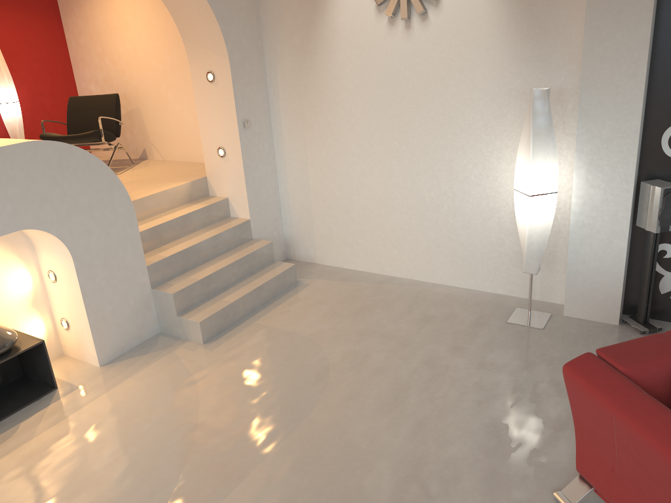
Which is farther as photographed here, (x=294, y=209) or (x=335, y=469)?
(x=294, y=209)

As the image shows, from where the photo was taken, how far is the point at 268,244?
18.3 ft

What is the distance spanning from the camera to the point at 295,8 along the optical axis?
17.1ft

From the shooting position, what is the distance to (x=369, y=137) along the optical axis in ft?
17.2

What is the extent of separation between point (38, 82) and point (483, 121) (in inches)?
205

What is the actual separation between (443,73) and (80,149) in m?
2.83

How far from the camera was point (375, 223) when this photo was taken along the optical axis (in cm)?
554

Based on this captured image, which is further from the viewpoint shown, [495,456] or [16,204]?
[16,204]

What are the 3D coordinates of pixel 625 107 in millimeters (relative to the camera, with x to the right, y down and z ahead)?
(1953, -969, 3914)

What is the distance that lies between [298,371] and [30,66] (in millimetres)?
5072

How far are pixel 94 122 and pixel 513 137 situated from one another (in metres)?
4.51

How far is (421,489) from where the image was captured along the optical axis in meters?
3.01

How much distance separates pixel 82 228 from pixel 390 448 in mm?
2614

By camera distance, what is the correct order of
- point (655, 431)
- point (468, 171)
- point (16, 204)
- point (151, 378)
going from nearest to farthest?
1. point (655, 431)
2. point (16, 204)
3. point (151, 378)
4. point (468, 171)

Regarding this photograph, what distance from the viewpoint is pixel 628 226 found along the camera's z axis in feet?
13.6

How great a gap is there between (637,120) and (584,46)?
0.61 m

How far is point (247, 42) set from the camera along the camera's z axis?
17.5ft

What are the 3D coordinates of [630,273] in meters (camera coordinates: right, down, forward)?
(2.26, 0.17, 4.45)

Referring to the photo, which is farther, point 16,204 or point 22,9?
point 22,9

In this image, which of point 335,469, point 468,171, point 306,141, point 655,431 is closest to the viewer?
point 655,431

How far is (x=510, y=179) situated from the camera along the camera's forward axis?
185 inches

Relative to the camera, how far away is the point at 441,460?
10.5 ft

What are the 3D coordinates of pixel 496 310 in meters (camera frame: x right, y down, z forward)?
(1.33, 0.49, 4.80)
